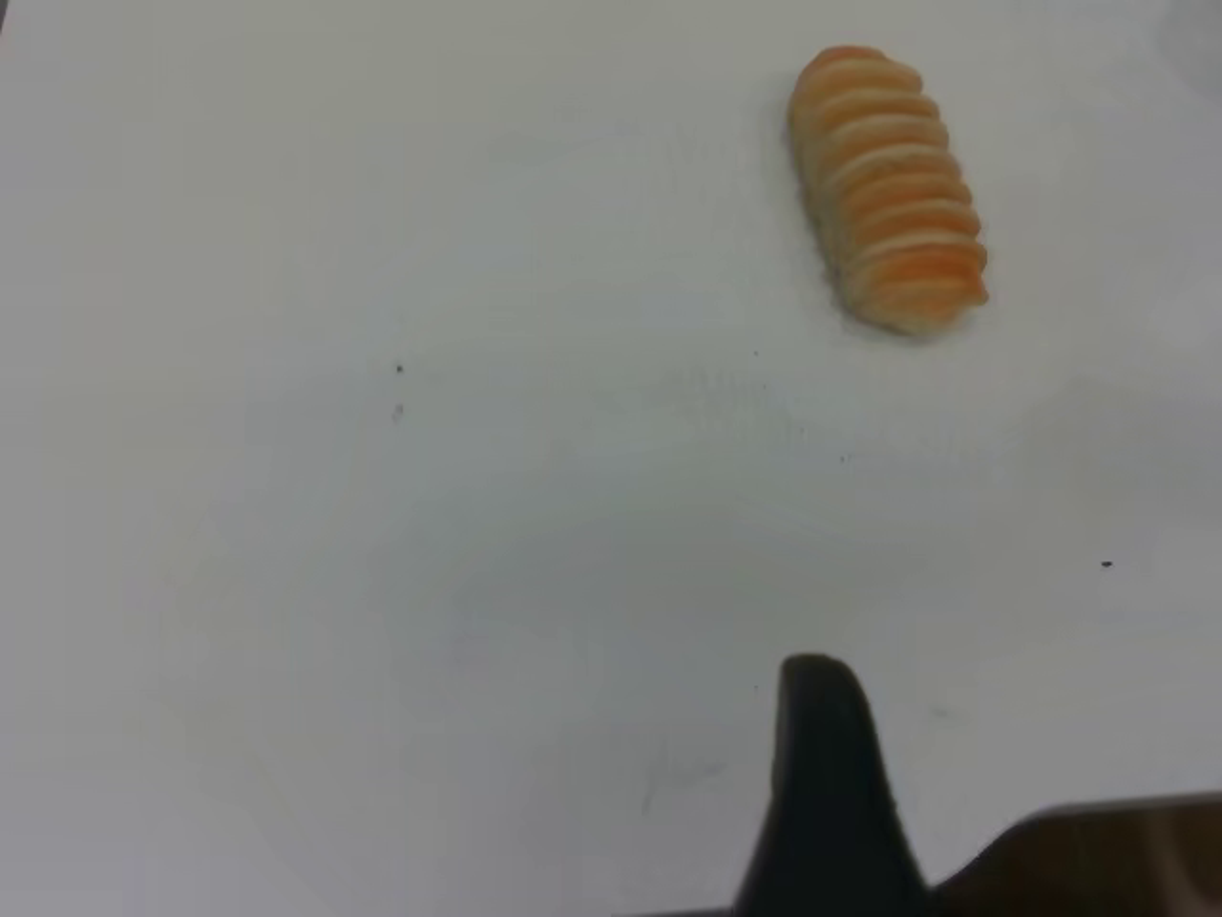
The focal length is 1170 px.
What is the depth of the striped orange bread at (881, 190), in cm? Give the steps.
Physical span ~ 6.4 cm
Opposite edges: (812, 216), (957, 162)
Span in pixels = sqrt((957 - 812)**2 + (216 - 162)**2) = 155 px
Depth = focal length * physical span / span in pixels = 1170 * 6.4 / 155 = 48.3 cm
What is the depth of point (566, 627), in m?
0.449
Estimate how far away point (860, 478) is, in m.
0.475
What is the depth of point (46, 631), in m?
0.452
